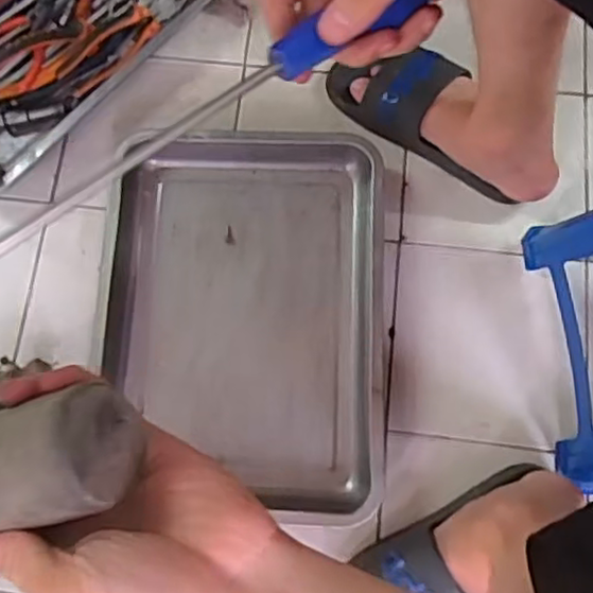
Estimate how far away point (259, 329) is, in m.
0.70
